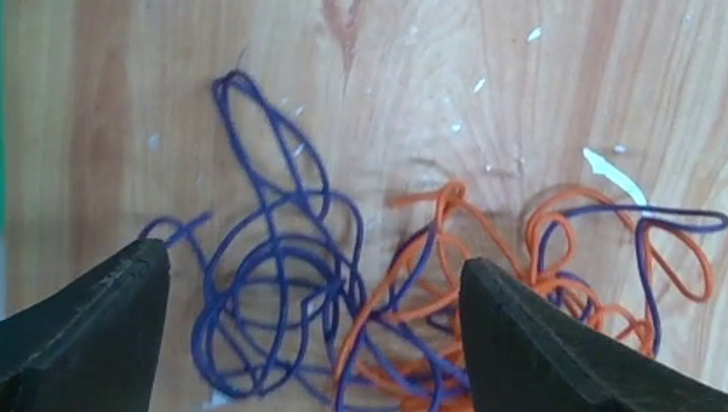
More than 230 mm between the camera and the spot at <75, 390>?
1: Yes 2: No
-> 2
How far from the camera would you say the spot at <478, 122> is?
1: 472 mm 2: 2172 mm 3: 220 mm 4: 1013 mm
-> 3
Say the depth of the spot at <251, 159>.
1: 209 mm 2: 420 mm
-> 1
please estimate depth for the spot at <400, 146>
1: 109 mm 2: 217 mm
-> 2
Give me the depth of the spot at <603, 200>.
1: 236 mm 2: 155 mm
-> 1
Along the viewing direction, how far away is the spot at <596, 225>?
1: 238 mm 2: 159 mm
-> 1
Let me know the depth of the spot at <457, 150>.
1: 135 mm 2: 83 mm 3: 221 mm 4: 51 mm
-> 3
